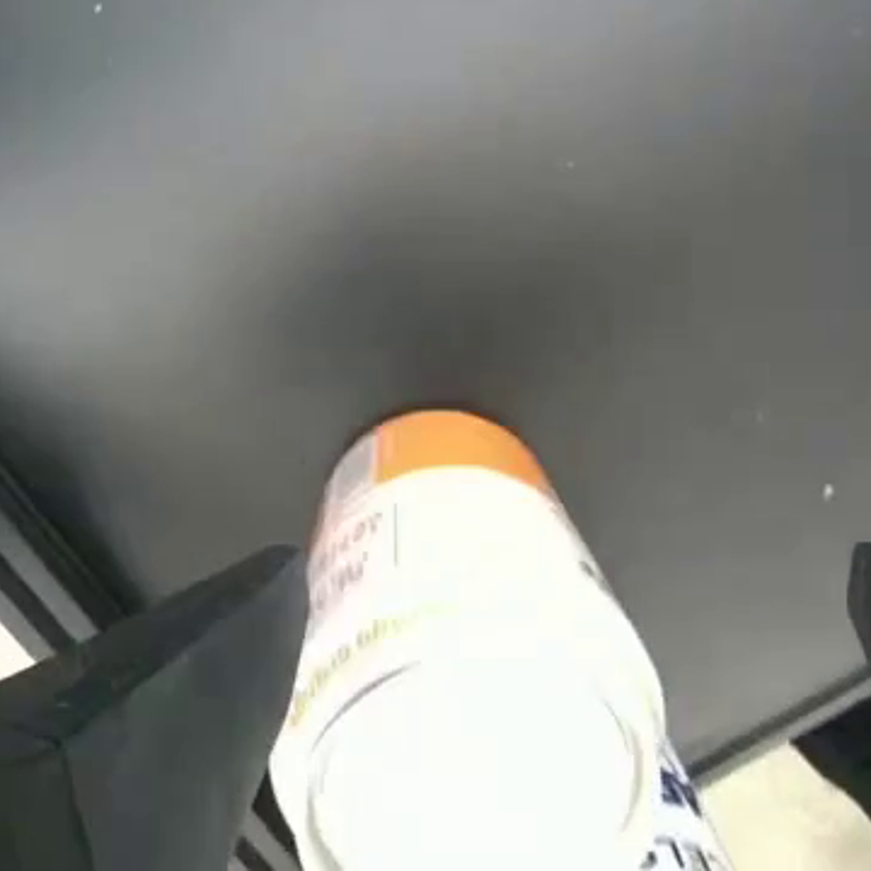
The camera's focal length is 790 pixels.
side offset the white can at pixel (475, 753) ... left: 15 mm
